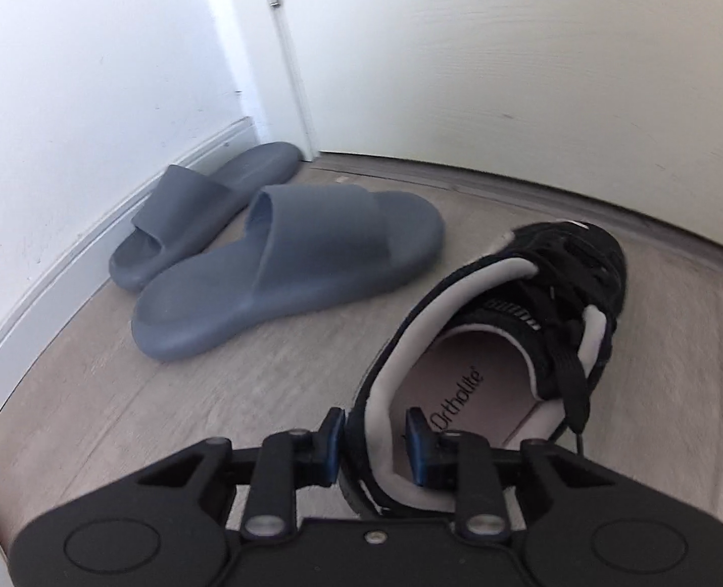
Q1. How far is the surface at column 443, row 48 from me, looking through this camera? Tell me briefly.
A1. Around 11.1 inches.

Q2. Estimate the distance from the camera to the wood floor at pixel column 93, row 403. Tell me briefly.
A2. Looks like 10.0 inches.

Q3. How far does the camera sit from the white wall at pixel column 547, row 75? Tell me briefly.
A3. About 9.7 inches from the camera.

